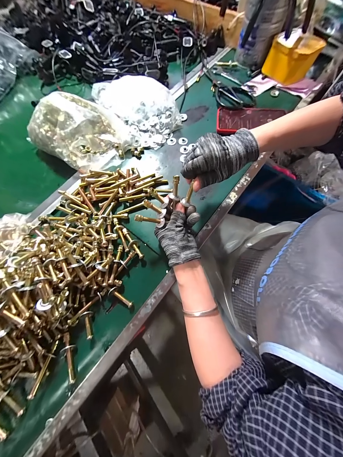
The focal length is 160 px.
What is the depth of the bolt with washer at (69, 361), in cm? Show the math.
Edges: (68, 332), (70, 384)
True size parallel to the image plane ≈ 8.3 cm
Apparent size = √((70 - 68)² + (384 - 332)²) = 52 px
Distance = focal length · true size / apparent size = 160 · 8.3 / 52 = 25.5 cm
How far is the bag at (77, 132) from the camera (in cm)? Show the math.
Edges: (37, 103), (123, 152)
True size parallel to the image plane ≈ 21.6 cm
Apparent size = √((123 - 37)² + (152 - 103)²) = 99 px
Distance = focal length · true size / apparent size = 160 · 21.6 / 99 = 34.9 cm
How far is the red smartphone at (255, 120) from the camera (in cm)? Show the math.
Edges: (217, 112), (286, 113)
True size parallel to the image plane ≈ 17.0 cm
Apparent size = √((286 - 217)² + (113 - 112)²) = 69 px
Distance = focal length · true size / apparent size = 160 · 17.0 / 69 = 39.4 cm
